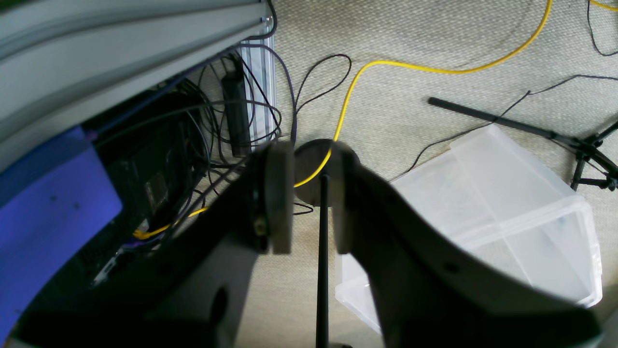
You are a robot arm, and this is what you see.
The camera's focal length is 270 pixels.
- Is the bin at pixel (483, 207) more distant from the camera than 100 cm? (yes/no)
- no
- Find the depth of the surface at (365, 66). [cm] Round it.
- It's about 60 cm away.
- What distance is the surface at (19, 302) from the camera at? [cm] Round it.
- It's roughly 10 cm from the lens.
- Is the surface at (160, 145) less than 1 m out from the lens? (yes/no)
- yes
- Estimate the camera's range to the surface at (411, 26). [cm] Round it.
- I'd estimate 55 cm.
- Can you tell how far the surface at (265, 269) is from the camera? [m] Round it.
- The camera is 1.04 m from the surface at (265, 269).
